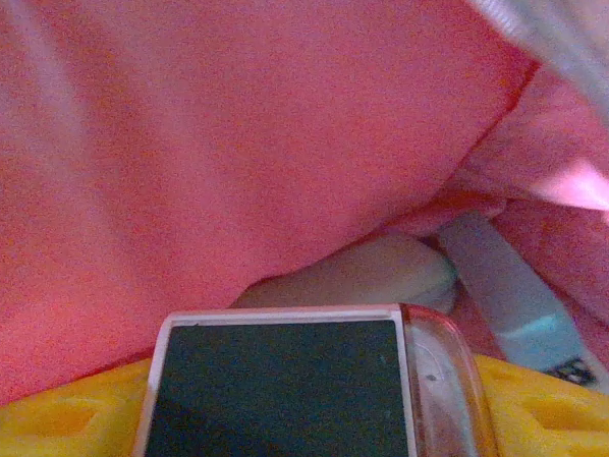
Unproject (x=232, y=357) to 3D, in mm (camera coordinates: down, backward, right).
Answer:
(23, -72, -13)

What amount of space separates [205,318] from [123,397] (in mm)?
20

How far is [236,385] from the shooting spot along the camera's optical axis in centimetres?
6.9

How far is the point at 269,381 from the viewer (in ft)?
0.226

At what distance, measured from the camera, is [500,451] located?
0.068 m

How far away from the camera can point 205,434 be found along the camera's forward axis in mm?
64

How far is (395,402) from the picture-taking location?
6.5 cm

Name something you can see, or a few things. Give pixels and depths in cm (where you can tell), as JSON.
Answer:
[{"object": "pink backpack", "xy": [180, 134]}, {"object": "dark-faced case", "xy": [276, 390], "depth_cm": 6.8}]

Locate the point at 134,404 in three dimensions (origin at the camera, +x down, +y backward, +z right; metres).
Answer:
(0.032, -0.072, -0.031)

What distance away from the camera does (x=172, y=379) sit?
2.77 inches

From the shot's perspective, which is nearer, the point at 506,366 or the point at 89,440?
the point at 89,440

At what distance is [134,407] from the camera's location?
72mm

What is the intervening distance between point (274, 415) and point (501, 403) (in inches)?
1.53

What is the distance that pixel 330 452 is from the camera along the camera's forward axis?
62mm
